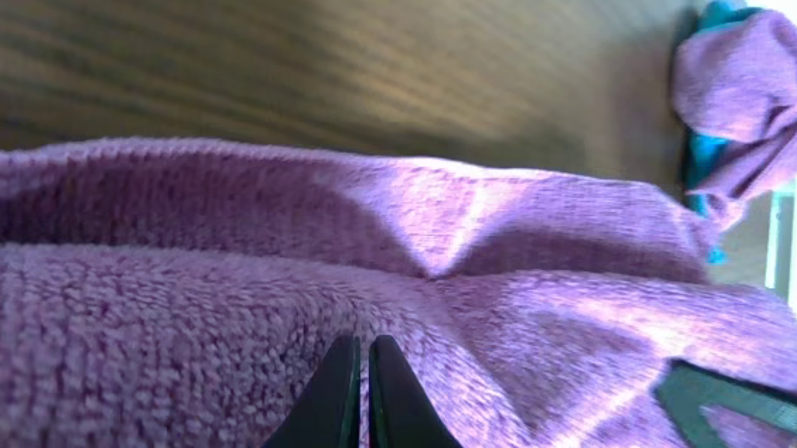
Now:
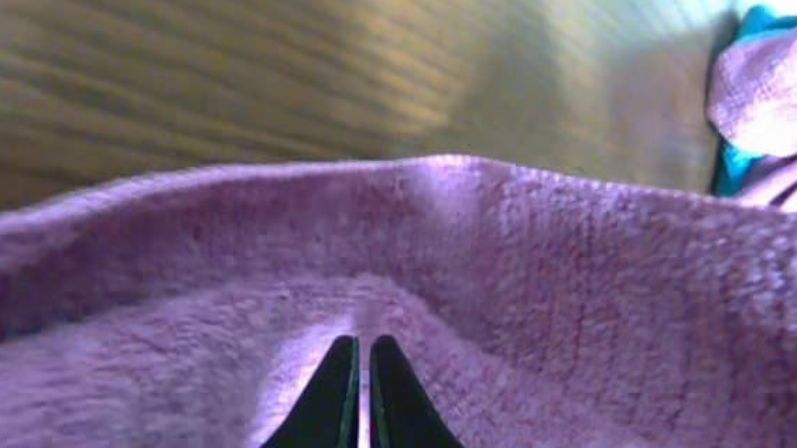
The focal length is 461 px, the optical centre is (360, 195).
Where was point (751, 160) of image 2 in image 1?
[716, 147]
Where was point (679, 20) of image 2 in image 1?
[640, 17]
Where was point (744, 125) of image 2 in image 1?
[705, 112]
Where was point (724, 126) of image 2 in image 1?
[686, 114]
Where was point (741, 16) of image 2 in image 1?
[700, 11]
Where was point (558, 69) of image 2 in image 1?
[526, 62]
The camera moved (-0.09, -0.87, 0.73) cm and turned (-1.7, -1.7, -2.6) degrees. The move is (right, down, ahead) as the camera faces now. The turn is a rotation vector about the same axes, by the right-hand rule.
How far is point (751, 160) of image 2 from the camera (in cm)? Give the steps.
Match in image 1: (716, 147)
Lens distortion: small
With the camera's turn undone = (716, 147) rotated by (1.7, 1.7, 2.6) degrees = (742, 149)
Disparity in y = 149 - 160 = -11 px
Pixels from centre = 149 - 195 = -46 px
Depth = (focal length * move down - pixels from centre * move ahead) / disparity = (461 * (-0.87) - (-46) * 0.73) / (-11) = (-401.07 - (-33.58)) / (-11) = -367.49 / (-11) = 33.4 cm
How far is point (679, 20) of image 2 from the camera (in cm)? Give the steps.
Match in image 1: (640, 17)
Lens distortion: small
With the camera's turn undone = (640, 17) rotated by (1.7, 1.7, 2.6) degrees = (671, 11)
Disparity in y = 11 - 20 = -9 px, too small to triangulate
Depth by eye ~ 27.9 cm
